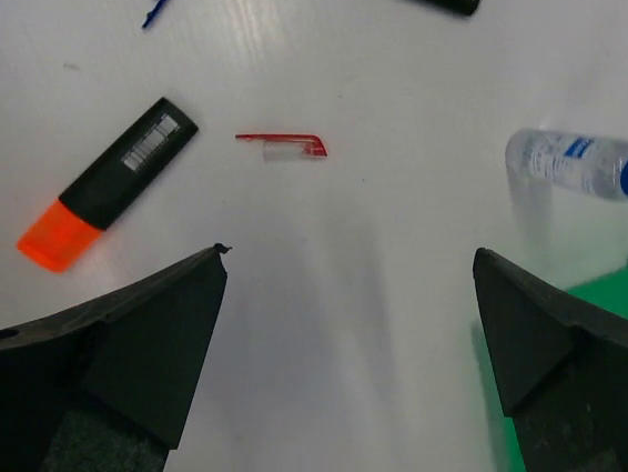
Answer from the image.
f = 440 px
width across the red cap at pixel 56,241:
0.03 m.
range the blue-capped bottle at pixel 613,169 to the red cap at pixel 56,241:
0.28 m.
